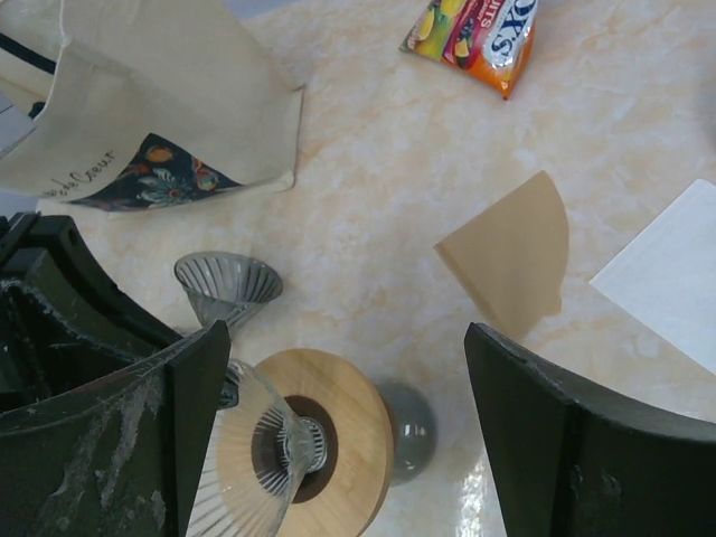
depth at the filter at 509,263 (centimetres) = 38
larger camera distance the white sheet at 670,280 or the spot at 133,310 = white sheet at 670,280
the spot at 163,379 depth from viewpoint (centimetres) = 10
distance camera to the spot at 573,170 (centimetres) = 38
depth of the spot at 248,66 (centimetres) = 47
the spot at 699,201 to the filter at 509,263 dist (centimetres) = 15
